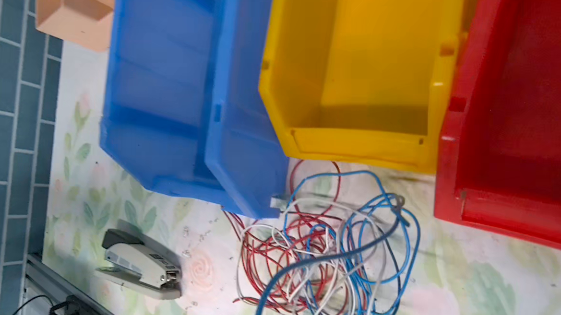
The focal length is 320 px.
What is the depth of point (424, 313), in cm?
23.2
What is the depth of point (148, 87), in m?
0.321
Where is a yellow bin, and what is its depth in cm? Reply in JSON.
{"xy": [355, 145], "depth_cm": 22.9}
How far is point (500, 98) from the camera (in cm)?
21.0
